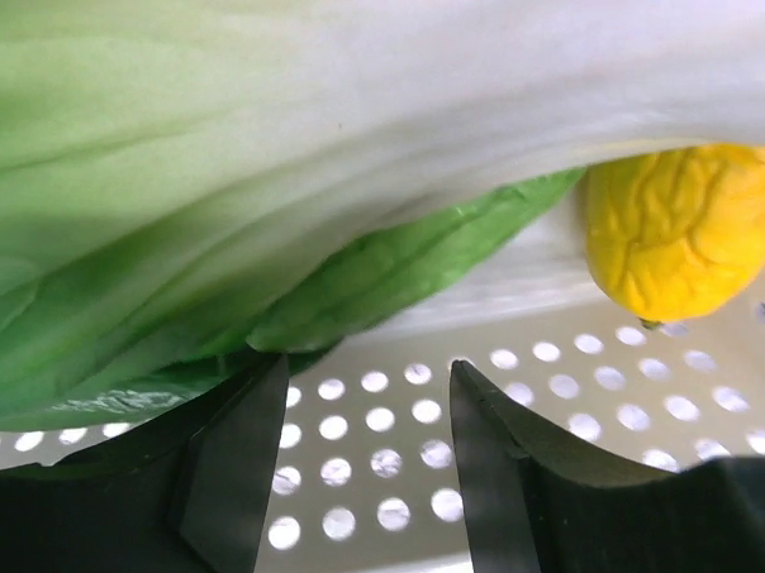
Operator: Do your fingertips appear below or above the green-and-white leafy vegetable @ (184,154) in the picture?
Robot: Below
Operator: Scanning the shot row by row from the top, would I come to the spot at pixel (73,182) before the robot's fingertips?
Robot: Yes
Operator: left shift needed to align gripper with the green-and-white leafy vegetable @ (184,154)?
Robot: Yes
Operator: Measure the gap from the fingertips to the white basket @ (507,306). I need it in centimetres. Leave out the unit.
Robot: 7.0
